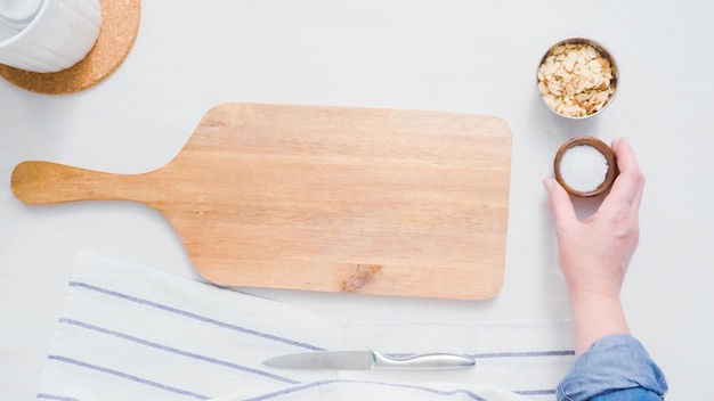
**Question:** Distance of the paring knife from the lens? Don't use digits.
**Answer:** ninety-nine centimetres

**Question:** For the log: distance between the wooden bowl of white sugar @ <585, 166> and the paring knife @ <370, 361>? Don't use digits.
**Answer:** twenty-eight centimetres

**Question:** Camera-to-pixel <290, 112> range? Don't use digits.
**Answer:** one hundred centimetres

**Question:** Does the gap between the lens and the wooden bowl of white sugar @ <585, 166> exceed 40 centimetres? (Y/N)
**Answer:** Y

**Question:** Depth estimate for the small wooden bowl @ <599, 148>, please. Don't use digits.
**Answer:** ninety-seven centimetres

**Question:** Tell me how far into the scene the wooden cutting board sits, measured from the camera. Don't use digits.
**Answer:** one hundred centimetres

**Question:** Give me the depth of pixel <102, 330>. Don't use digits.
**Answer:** one hundred two centimetres

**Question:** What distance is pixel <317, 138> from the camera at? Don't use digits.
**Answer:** one hundred centimetres

